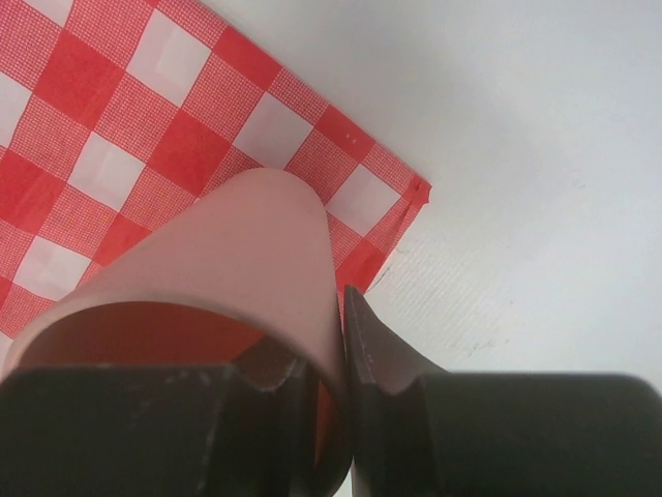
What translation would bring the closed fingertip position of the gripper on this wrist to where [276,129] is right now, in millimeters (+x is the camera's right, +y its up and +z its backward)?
(-27, 80, -53)

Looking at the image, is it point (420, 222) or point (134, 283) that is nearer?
point (134, 283)

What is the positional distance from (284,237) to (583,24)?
0.19 metres

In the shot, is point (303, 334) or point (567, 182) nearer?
point (303, 334)

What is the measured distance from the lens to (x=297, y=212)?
165 millimetres

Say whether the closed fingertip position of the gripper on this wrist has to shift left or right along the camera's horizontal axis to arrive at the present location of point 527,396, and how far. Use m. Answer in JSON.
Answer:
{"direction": "right", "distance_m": 0.017}

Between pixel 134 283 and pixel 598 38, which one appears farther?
pixel 598 38

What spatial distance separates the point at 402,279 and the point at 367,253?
3.0 centimetres

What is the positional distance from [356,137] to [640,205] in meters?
0.18

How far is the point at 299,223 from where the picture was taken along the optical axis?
154mm

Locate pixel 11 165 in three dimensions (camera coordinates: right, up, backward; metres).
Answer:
(-0.157, 0.043, -0.196)

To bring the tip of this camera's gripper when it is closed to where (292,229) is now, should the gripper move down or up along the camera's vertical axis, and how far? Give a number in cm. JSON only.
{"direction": "up", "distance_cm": 2.6}

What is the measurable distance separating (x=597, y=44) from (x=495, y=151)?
72 millimetres

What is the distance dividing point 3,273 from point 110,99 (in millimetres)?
112

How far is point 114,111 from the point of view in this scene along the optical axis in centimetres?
19.1

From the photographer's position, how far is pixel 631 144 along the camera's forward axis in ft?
0.75

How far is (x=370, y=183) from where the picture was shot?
216mm

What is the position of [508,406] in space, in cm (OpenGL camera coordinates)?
(1.4, -1.2, -3.2)

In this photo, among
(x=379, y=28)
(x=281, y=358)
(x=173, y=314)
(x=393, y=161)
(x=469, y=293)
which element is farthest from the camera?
(x=469, y=293)

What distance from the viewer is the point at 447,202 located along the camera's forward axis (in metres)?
0.23

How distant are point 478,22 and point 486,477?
0.721 feet

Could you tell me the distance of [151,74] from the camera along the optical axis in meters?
0.19

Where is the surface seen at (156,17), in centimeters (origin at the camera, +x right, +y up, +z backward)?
(-7.8, 10.6, -17.8)

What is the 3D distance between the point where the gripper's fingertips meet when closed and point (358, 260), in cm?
8.6

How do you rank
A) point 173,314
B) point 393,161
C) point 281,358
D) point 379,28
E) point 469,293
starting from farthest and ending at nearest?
point 469,293
point 393,161
point 379,28
point 173,314
point 281,358

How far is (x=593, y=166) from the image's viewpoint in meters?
0.23

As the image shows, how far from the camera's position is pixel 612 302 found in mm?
267
